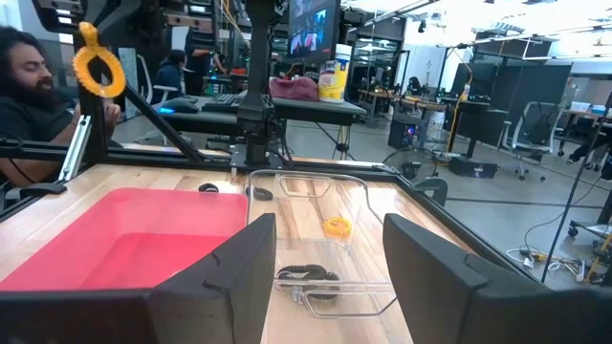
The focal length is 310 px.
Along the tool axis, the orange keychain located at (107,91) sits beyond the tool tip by 20 cm.
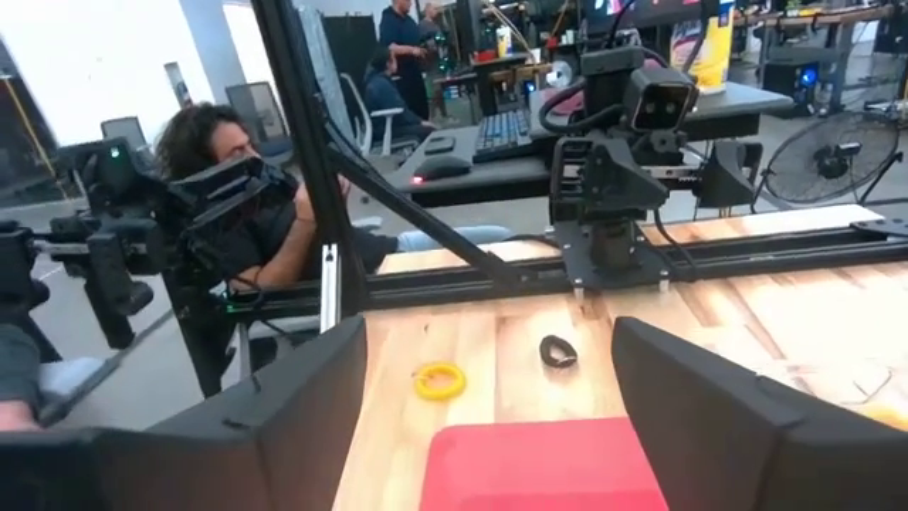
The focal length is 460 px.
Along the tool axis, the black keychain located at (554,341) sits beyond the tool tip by 36 cm.
